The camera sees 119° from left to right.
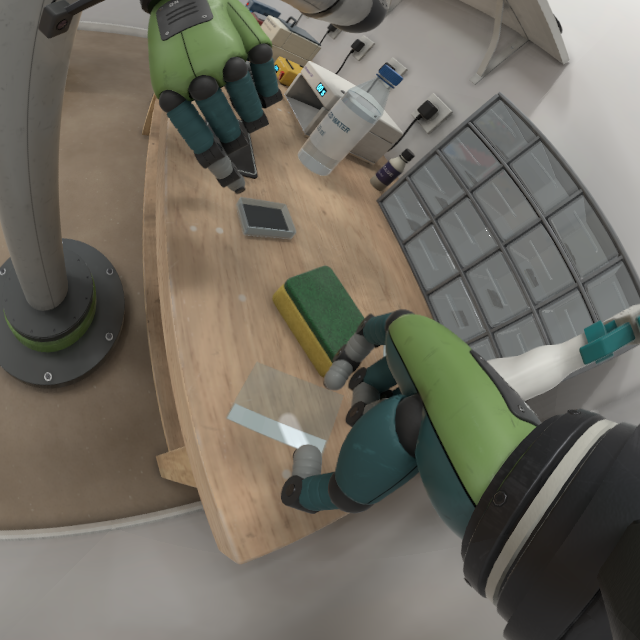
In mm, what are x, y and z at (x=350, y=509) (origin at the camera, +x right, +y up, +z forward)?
(12, -77, 108)

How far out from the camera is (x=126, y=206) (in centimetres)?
107.5

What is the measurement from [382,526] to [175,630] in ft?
0.943

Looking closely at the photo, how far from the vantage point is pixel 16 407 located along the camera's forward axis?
56.6 cm

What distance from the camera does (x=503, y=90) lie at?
43.7 cm

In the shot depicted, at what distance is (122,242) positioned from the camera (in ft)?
3.309

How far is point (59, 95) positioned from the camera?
0.843 feet

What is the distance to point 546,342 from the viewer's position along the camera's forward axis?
1.039ft

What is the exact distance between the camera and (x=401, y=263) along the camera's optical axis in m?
0.471

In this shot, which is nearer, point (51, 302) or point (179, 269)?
point (179, 269)

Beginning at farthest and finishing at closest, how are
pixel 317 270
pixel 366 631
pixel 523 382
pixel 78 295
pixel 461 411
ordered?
pixel 78 295 > pixel 317 270 > pixel 523 382 > pixel 366 631 > pixel 461 411

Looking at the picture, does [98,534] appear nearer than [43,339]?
Yes

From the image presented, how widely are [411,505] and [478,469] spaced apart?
0.411 m

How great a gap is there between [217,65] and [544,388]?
0.329 meters

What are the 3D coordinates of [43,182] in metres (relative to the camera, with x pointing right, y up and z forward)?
(-0.498, 0.247, 0.352)

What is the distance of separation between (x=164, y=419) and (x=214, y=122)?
2.261 feet

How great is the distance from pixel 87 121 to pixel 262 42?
181.8 centimetres

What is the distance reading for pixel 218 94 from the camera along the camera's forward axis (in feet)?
0.453

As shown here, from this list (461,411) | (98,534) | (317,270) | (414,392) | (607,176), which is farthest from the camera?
(98,534)

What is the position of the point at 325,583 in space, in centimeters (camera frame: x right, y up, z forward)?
(0.6, -26.5, 22.9)

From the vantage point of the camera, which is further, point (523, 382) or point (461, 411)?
point (523, 382)

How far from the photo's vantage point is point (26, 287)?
0.528m

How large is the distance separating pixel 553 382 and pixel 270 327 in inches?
10.09
